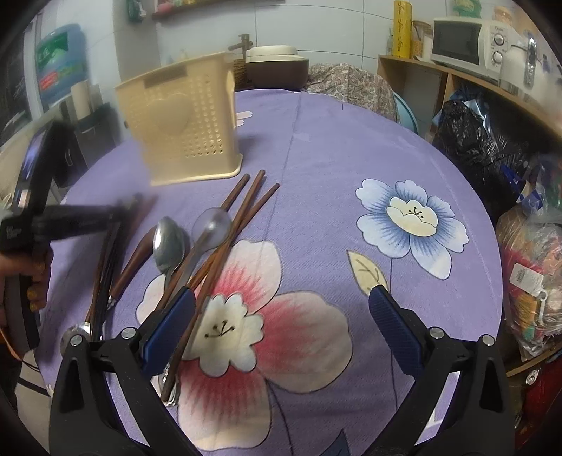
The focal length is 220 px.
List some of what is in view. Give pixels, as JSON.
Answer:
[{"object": "microwave", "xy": [463, 42]}]

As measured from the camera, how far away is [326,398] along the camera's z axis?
100 millimetres

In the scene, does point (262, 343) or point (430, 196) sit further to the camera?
point (430, 196)

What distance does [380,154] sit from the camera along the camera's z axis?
29.6cm

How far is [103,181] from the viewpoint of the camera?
0.970ft

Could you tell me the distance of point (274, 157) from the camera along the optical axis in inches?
11.58

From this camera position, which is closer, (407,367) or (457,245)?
(407,367)

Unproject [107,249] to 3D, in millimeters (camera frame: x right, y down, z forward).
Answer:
(-187, 25, 175)

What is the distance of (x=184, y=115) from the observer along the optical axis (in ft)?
0.652

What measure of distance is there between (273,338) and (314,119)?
1.321ft

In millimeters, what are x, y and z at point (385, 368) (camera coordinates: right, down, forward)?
(69, 95, 108)

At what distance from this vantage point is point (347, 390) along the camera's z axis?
10.2cm

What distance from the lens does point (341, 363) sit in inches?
4.55

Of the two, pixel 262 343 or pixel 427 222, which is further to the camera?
pixel 427 222

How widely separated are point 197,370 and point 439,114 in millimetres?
871

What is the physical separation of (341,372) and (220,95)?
0.263 m

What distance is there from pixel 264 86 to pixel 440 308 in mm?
817

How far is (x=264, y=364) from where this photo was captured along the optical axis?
0.388 feet
